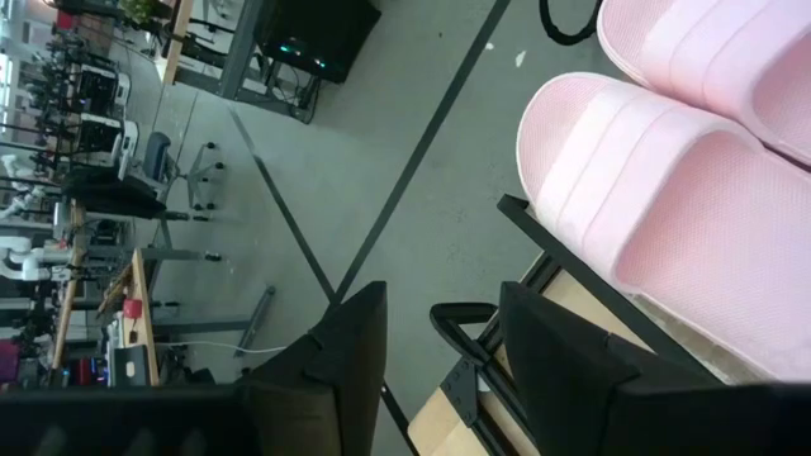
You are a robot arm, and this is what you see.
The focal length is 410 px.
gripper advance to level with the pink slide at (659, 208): 9cm.
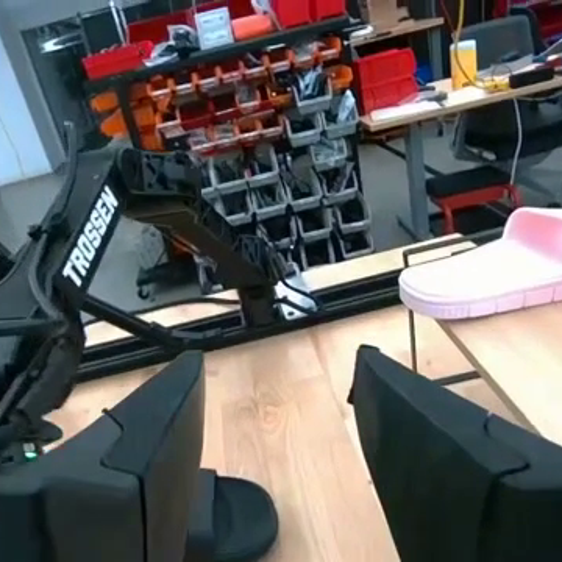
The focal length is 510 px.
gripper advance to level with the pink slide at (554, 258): 32cm.
